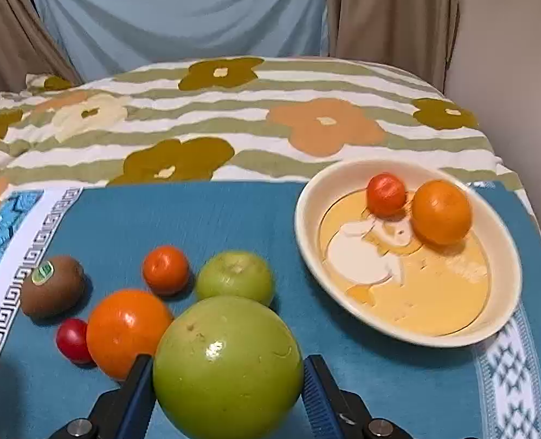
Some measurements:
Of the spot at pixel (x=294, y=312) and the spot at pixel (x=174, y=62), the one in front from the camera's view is the spot at pixel (x=294, y=312).
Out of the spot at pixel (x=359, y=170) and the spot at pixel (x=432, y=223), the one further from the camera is the spot at pixel (x=359, y=170).
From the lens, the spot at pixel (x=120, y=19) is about 122 centimetres away.
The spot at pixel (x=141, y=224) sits 31 centimetres from the camera.
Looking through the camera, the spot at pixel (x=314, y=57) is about 113 centimetres away.
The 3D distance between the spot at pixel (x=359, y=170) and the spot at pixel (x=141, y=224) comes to 22 centimetres.
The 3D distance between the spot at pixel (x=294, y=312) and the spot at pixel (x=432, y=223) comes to 14 centimetres.
